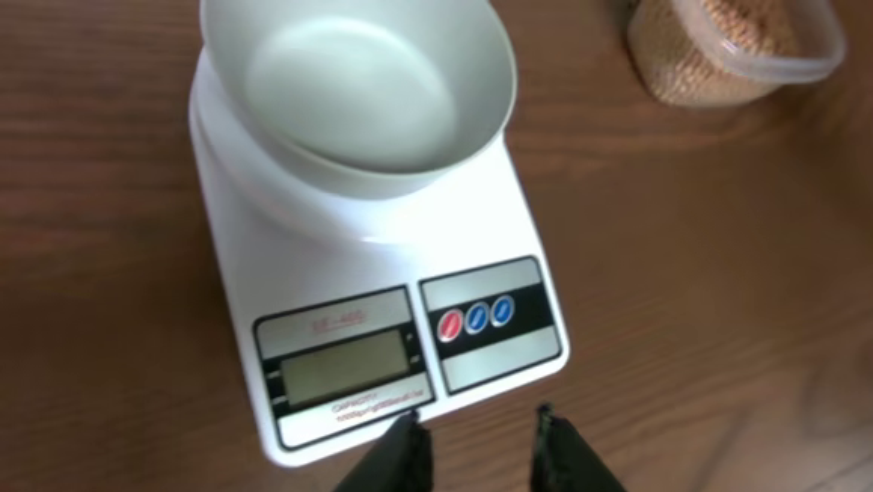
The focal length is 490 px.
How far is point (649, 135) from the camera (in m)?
0.364
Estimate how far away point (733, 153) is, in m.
0.399
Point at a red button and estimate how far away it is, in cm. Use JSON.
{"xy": [450, 323], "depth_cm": 23.7}
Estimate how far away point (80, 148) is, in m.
0.213
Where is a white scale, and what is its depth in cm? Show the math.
Location: (397, 317)
Edge pixels: (221, 267), (518, 189)
Span in the image = sqrt((518 - 221)**2 + (267 - 189)**2) = 307 px
Real span ~ 15.1 cm
Distance from the camera = focal length * real span / span in the image = 490 * 15.1 / 307 = 24.1 cm
